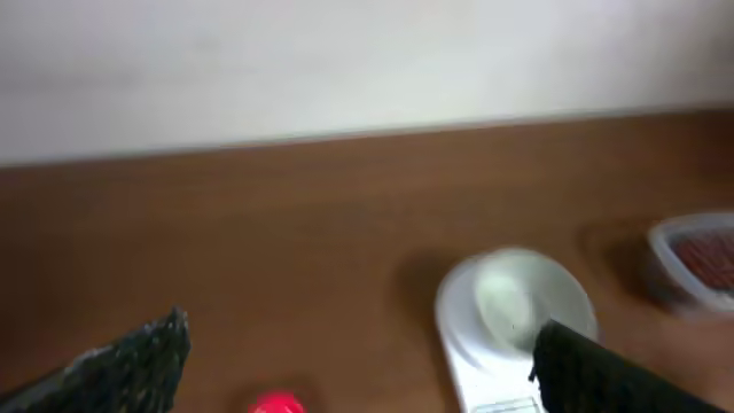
Relative to the hand, does the scale @ <486, 383> fall on the left or right?
a) left
b) right

b)

Report the distance the scale @ <486, 383> lies ahead of the fingertips along the gripper's heading.
a) 30 cm
b) 20 cm

b)

